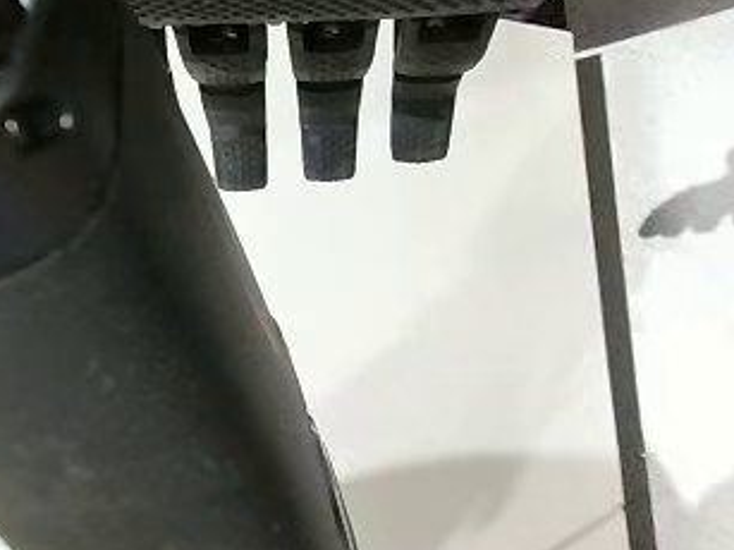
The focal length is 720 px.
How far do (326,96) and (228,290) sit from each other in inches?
4.14

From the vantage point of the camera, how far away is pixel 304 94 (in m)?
0.162

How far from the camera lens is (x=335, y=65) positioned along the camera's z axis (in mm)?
150

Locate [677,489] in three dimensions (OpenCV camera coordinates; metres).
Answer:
(0.306, 0.215, 0.756)

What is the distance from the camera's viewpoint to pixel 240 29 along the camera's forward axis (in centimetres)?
12.2

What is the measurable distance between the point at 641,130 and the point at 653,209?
7.9 cm

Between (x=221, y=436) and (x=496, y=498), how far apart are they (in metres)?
0.539

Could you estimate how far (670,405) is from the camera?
0.758 meters

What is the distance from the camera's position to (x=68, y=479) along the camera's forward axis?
0.062 metres

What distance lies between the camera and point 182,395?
62 mm

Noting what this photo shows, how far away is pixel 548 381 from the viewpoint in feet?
2.129

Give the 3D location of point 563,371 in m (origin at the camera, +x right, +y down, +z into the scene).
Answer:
(0.173, 0.088, 0.672)

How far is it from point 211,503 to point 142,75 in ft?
0.133

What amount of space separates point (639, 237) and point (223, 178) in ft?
2.201

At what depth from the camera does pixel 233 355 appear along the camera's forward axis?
0.066m

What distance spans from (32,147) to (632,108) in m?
0.790

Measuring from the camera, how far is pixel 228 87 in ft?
0.466

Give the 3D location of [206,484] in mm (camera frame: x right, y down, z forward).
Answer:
(-15, 20, 68)
